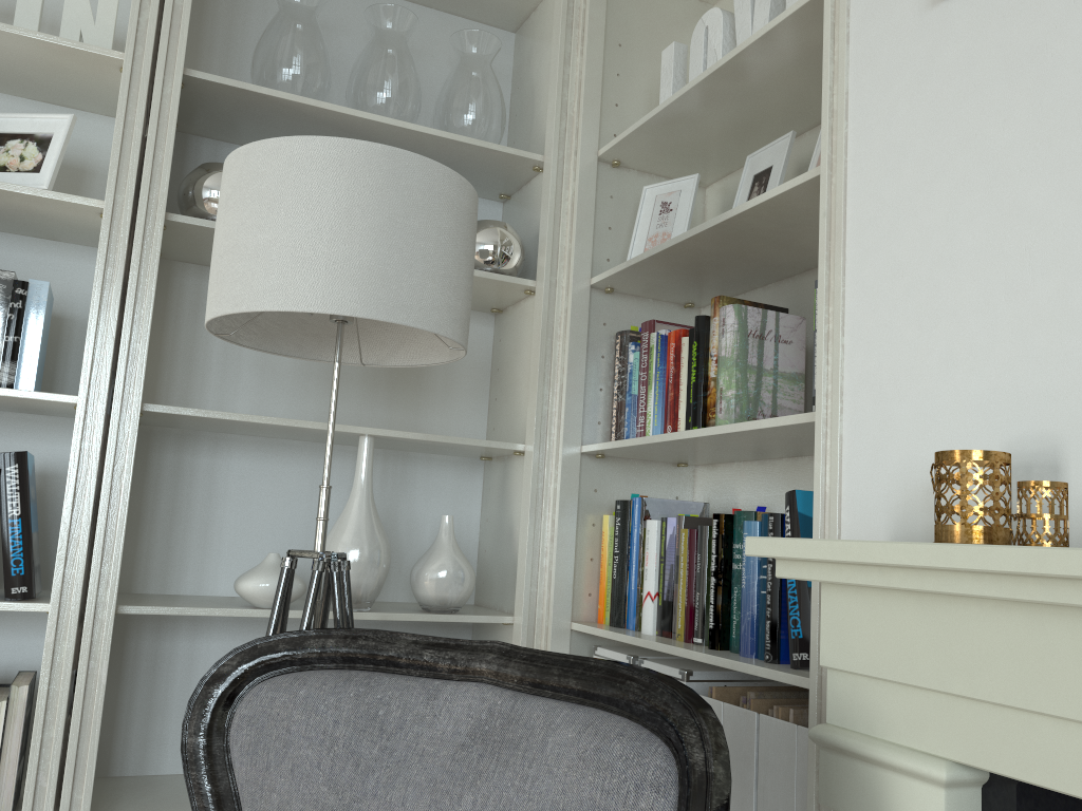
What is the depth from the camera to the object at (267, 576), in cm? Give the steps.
Edges: (254, 606), (302, 570)
Real size parallel to the image plane: about 12.9 cm
Size in pixels = sqrt((302 - 254)^2 + (606 - 570)^2) = 60 px
Focal length: about 940 px
Depth = focal length * real size / size in pixels = 940 * 12.9 / 60 = 202.1 cm
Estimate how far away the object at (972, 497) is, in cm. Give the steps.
Edges: (973, 449), (973, 544)
Real size parallel to the image plane: about 10.3 cm
Size in pixels = 544 - 449 = 95 px
Depth = focal length * real size / size in pixels = 940 * 10.3 / 95 = 101.9 cm
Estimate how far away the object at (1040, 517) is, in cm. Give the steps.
Edges: (1040, 480), (1040, 546)
Real size parallel to the image plane: about 6.5 cm
Size in pixels = 546 - 480 = 66 px
Depth = focal length * real size / size in pixels = 940 * 6.5 / 66 = 92.6 cm
